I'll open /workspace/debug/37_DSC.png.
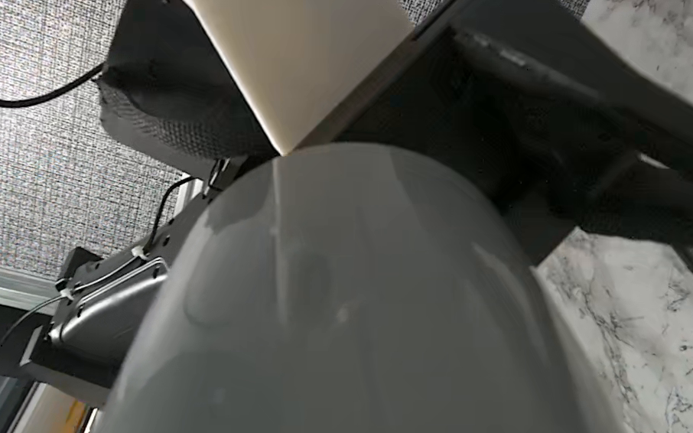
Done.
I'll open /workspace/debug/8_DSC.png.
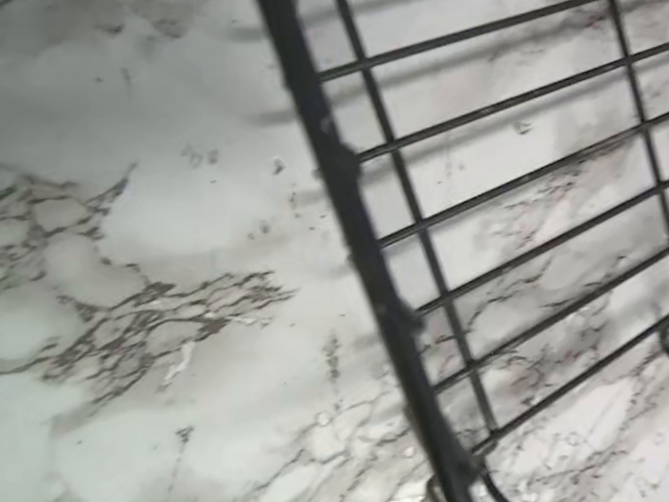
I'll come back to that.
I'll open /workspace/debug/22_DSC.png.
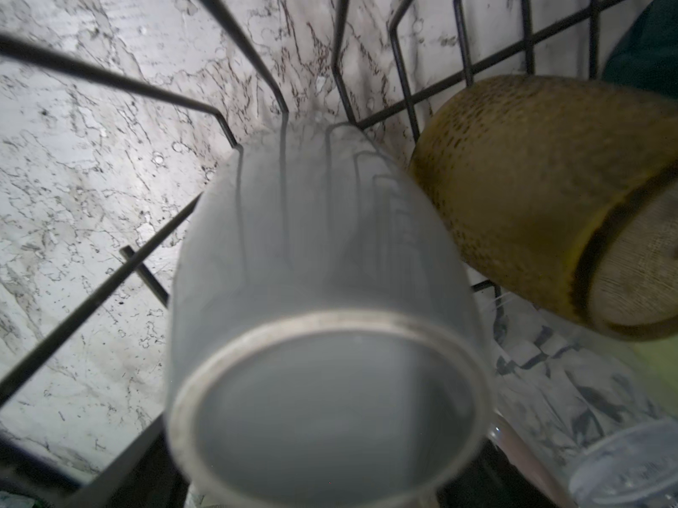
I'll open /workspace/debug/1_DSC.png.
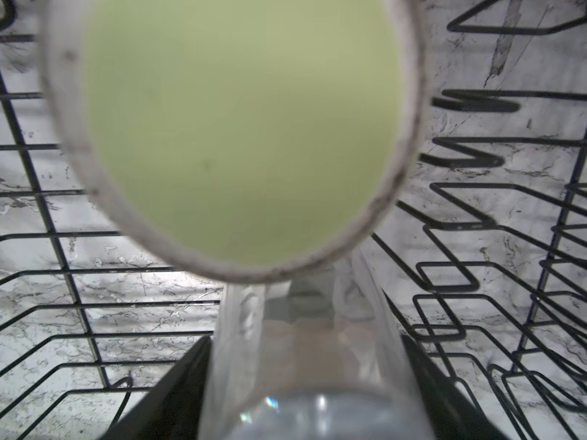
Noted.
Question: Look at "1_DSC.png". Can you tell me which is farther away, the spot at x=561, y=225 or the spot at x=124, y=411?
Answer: the spot at x=124, y=411

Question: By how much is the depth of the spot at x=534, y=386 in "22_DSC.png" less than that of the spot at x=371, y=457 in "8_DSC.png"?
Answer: 66 millimetres

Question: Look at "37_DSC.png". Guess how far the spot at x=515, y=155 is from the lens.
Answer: 143 millimetres

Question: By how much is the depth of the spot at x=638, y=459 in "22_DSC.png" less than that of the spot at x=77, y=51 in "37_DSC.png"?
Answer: 512 millimetres

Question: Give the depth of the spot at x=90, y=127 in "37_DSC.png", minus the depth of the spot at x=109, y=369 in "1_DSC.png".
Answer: 452 millimetres

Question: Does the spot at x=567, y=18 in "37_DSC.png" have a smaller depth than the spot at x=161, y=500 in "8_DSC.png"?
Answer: yes

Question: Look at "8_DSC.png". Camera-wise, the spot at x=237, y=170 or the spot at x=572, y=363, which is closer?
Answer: the spot at x=237, y=170

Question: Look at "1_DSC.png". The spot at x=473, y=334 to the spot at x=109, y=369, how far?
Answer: 328 millimetres

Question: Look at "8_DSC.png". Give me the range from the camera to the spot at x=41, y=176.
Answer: 190 millimetres

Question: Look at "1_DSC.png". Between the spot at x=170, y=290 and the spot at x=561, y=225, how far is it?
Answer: 309 millimetres

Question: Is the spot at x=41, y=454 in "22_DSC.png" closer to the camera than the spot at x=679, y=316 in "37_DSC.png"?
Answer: yes

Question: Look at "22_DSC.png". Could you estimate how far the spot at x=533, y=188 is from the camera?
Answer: 79 millimetres

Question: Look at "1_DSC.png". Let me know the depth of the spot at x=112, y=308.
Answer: 210 millimetres

